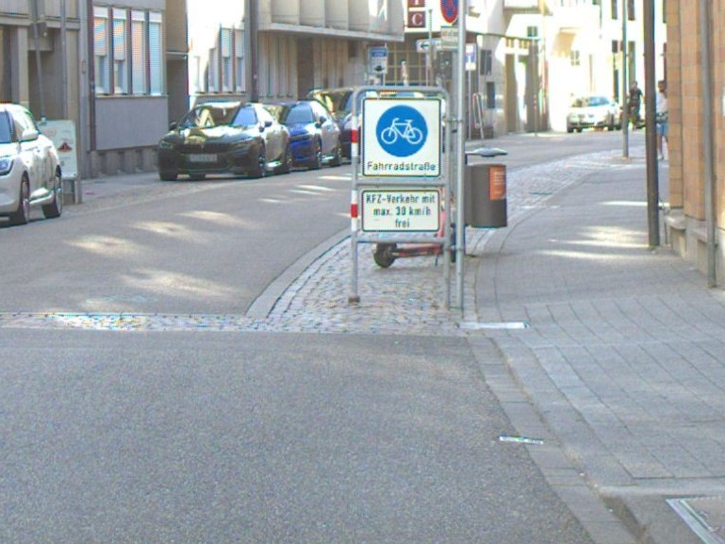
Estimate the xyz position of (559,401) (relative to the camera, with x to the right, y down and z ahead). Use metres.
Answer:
(1.00, 0.65, 16.68)

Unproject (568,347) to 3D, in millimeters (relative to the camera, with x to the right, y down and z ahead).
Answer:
(1261, 458, 19960)

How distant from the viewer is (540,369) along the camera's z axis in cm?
1861

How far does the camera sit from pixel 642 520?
38.8ft

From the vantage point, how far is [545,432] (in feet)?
49.9

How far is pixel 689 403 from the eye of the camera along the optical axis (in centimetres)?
1640

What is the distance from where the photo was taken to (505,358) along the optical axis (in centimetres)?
1964

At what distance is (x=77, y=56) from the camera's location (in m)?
57.1

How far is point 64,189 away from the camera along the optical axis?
39413 millimetres

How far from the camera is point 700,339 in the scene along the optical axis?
20.3m

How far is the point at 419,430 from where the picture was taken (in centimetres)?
1500

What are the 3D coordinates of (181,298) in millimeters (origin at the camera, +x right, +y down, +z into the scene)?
(-1372, 199, 24505)
